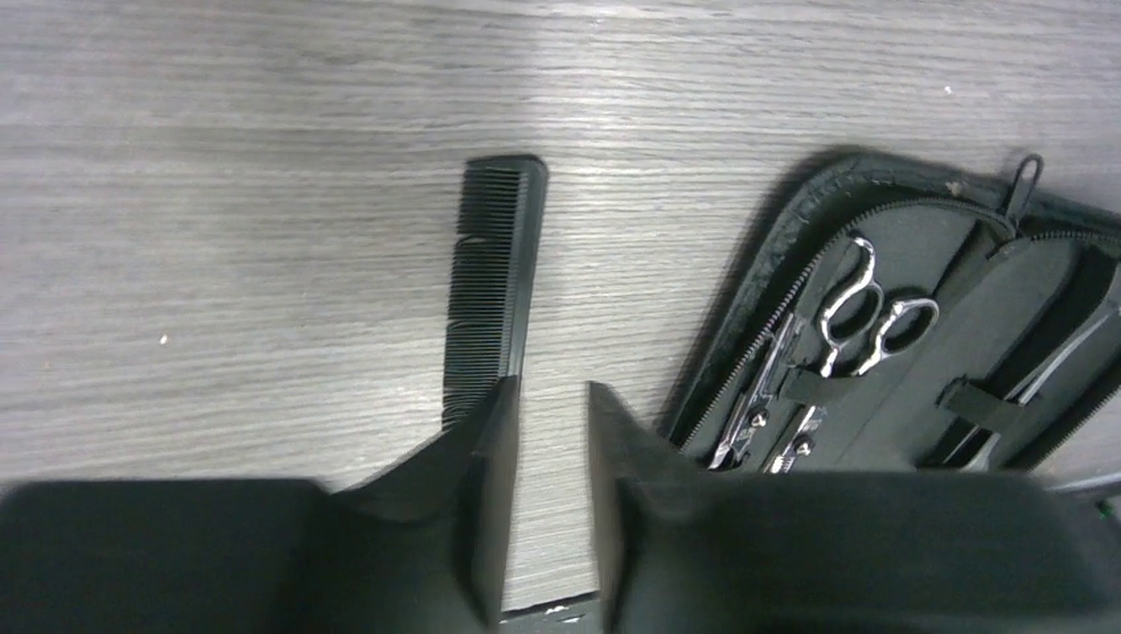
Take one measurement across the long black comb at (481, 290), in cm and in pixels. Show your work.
Physical size: about 2.3 cm
Edges: (451, 287), (531, 297)
Size in pixels = sqrt((531 - 451)^2 + (297 - 287)^2) = 81 px
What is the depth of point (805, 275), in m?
0.171
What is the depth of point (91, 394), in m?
0.144
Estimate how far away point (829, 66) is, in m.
0.150
